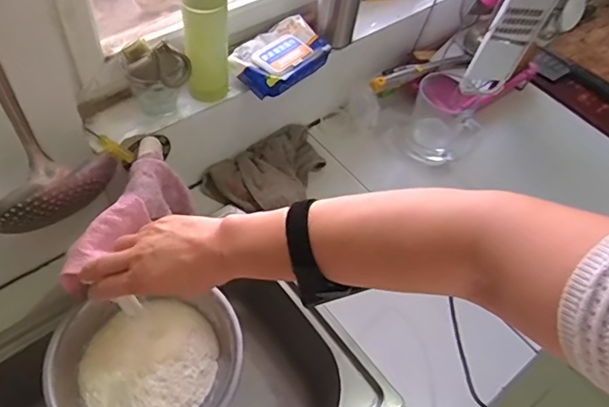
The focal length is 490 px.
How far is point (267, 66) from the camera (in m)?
0.779
